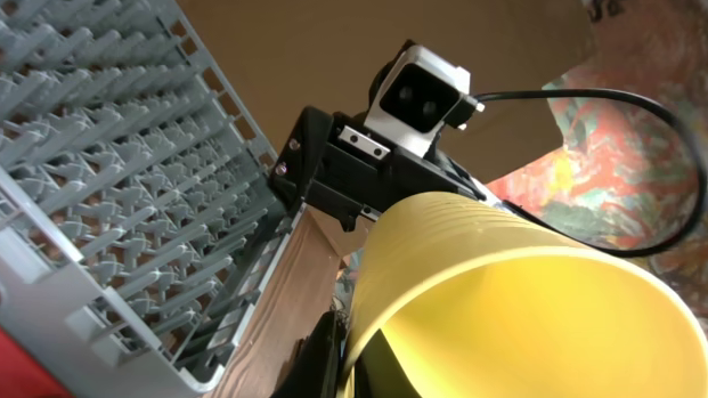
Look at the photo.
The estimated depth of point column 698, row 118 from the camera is 2.285 metres.
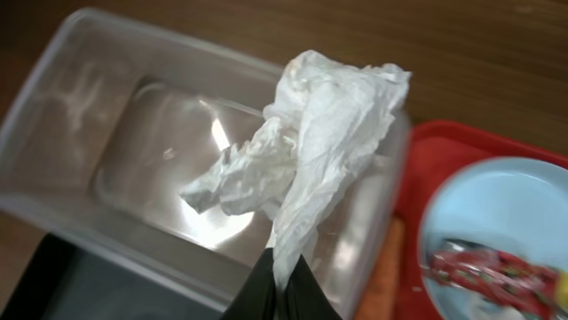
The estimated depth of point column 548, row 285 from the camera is 0.257 metres.
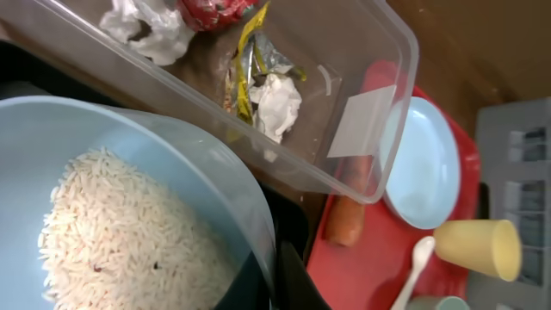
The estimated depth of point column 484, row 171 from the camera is 0.478 metres.
